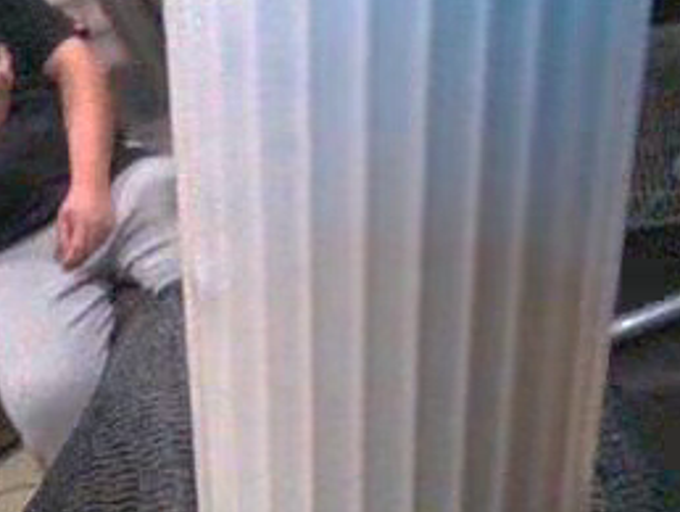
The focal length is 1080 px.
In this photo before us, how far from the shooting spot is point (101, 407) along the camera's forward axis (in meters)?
0.074

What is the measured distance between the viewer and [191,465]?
0.213ft

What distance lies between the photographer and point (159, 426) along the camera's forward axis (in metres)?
0.067

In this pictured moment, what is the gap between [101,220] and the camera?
1342 millimetres

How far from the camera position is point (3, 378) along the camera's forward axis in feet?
4.269

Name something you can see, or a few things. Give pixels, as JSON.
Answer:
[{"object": "pale blue broom handle", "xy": [415, 154]}]
